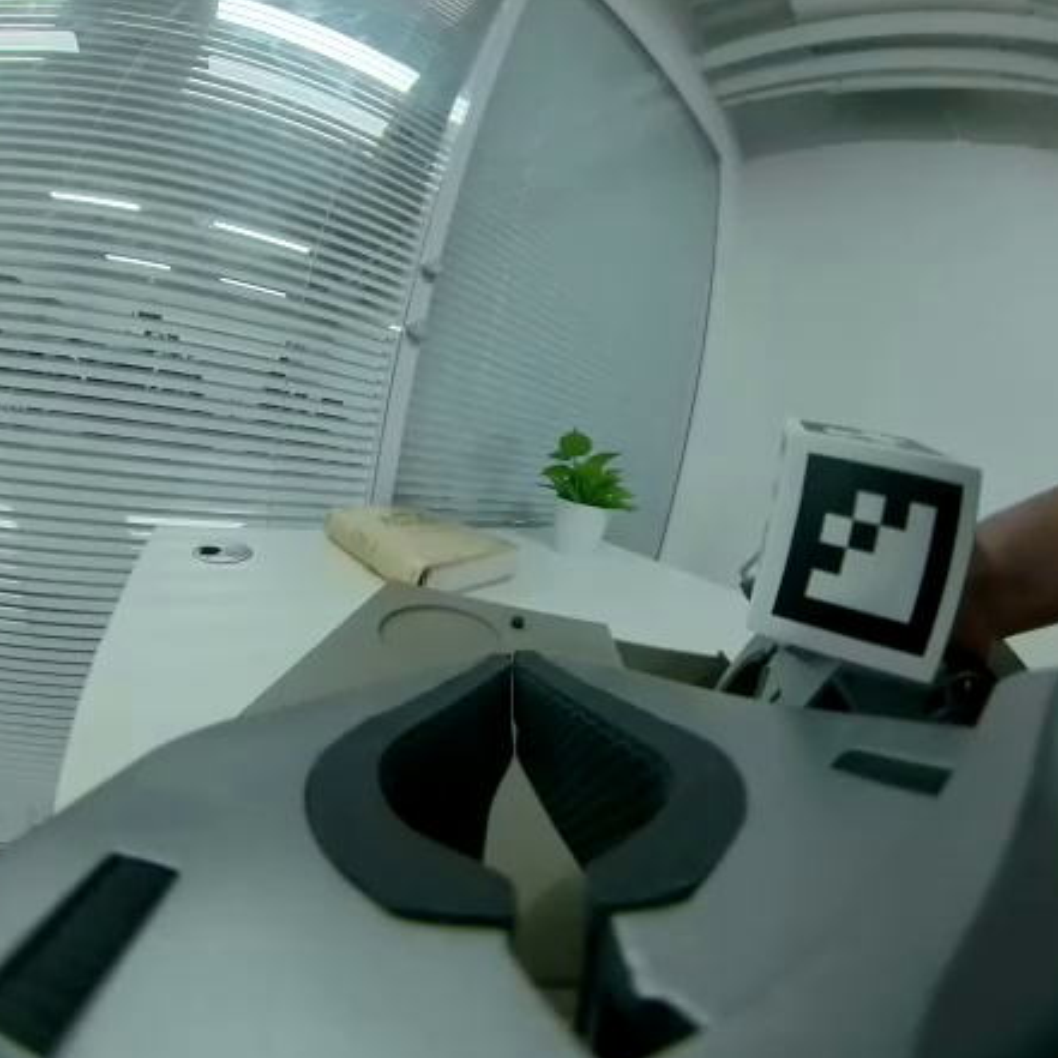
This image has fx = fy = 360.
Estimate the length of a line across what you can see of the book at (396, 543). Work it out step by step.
True span ~ 25.4 cm
Edge pixels: (324, 525), (513, 572)
Span in pixels = sqrt((513 - 324)**2 + (572 - 525)**2) = 195 px
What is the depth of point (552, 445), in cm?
79.7
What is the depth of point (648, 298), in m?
0.925
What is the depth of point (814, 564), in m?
0.090
